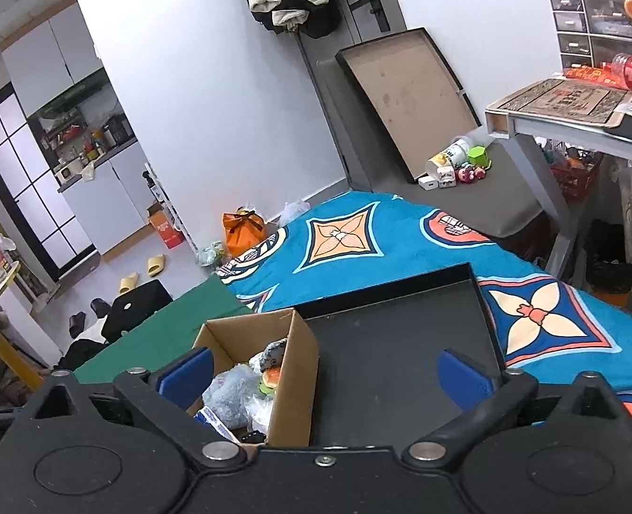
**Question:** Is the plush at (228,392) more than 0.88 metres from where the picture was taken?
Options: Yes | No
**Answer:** No

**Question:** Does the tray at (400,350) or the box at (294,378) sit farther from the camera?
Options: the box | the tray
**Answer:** the tray

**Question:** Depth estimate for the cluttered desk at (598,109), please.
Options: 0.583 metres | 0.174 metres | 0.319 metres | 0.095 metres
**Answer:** 0.319 metres

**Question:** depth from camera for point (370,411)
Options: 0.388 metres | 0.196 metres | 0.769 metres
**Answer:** 0.388 metres

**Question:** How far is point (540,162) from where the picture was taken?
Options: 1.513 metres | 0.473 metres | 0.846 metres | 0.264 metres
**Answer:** 0.473 metres

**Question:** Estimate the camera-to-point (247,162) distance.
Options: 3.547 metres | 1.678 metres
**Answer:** 1.678 metres

